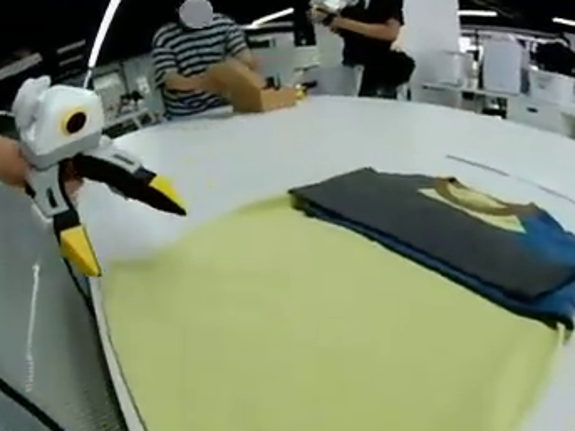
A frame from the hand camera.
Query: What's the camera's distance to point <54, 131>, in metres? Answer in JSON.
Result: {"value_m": 0.264}
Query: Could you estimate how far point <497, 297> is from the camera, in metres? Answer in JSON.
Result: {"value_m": 0.227}
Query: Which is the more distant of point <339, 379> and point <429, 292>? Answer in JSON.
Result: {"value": "point <429, 292>"}
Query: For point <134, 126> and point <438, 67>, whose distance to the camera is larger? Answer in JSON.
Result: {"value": "point <134, 126>"}
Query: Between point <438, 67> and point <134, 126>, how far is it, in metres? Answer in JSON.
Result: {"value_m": 4.256}
